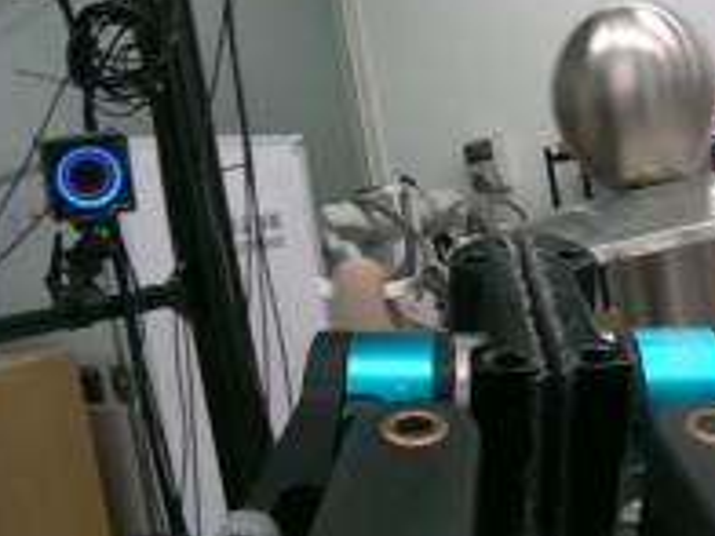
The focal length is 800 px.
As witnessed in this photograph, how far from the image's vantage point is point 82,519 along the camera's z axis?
6.500ft

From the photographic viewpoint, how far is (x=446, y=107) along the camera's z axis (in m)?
3.527

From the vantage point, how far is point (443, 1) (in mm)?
3483

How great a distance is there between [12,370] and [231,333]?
0.771 m

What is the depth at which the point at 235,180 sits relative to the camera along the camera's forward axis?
66.09 inches

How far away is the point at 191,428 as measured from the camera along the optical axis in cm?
151.2

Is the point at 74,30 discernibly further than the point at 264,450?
No

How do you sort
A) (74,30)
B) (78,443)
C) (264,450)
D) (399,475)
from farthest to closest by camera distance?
(78,443) > (264,450) > (74,30) > (399,475)

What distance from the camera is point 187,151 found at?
1420 millimetres

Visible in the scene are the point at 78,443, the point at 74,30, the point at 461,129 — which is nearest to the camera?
the point at 74,30

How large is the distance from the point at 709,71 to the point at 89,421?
7.248 feet

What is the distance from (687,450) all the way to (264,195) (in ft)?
7.943

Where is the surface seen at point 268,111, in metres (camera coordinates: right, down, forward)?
(-0.368, -0.662, 3.406)

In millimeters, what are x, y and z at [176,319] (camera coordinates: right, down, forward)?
(-340, 98, 1554)

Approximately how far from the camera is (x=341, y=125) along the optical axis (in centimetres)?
368.1

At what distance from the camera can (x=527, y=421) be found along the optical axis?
0.263 feet

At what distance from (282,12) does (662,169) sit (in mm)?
3593

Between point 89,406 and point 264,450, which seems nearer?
point 264,450

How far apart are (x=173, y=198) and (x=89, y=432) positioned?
86.4cm

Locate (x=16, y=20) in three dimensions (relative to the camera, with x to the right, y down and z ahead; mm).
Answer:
(-1161, -852, 2840)

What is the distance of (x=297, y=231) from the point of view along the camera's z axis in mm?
2544

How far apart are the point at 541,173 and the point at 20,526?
2300 mm
